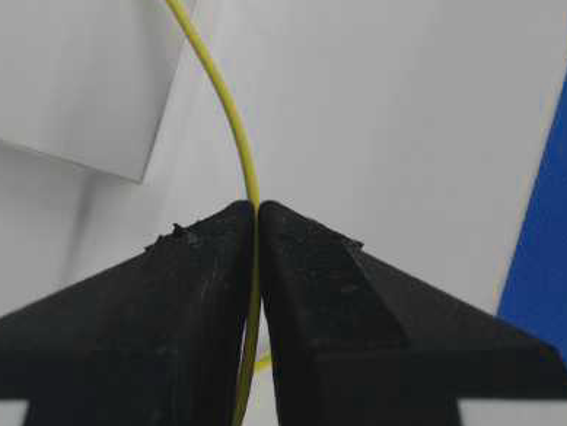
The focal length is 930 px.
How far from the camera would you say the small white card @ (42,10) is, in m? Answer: 0.184 meters
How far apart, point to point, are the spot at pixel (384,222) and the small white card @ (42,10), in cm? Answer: 9.3 centimeters
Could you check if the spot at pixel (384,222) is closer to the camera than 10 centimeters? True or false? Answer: False
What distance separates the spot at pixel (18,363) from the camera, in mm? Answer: 75 millimeters
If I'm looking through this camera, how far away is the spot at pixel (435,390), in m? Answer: 0.074 meters
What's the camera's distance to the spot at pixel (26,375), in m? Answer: 0.074 meters
